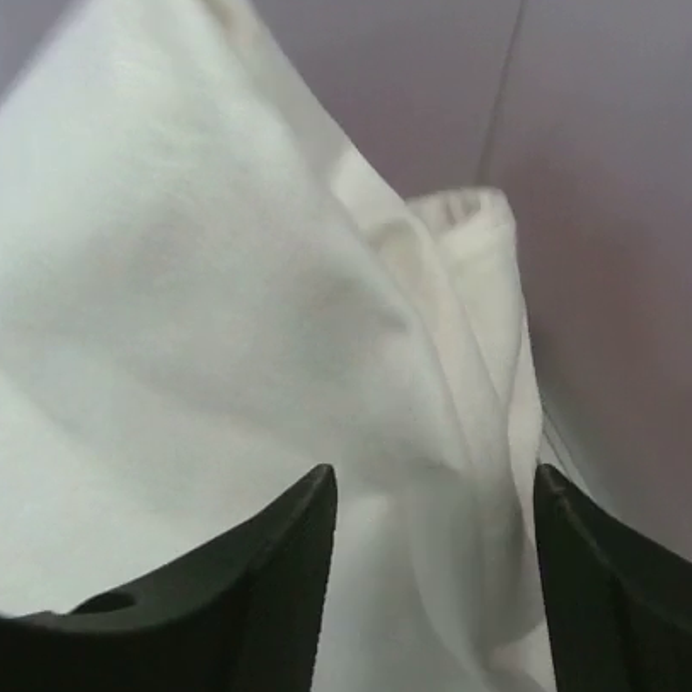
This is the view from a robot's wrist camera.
* **the white cloth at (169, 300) sideways correction:** left 3.0 in
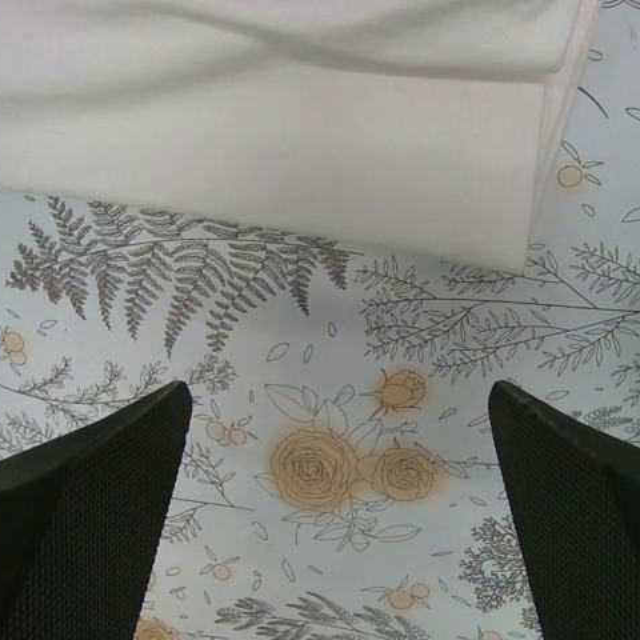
* **the white cloth at (204, 107) sideways correction:** left 2.1 in
